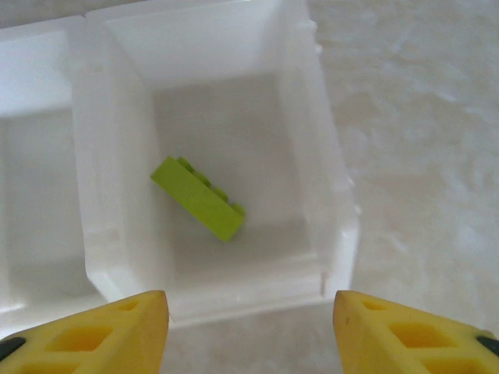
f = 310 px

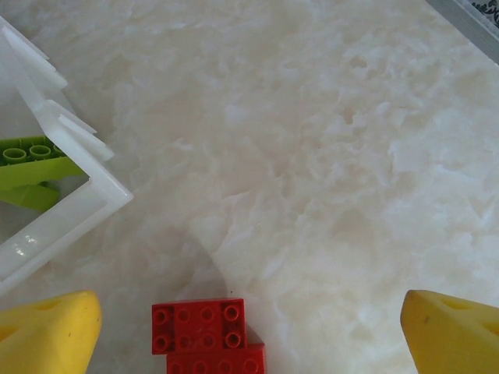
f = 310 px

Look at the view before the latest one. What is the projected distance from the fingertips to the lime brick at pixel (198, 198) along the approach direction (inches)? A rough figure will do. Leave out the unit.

4

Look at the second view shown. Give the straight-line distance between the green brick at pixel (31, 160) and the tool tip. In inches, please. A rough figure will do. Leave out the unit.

8

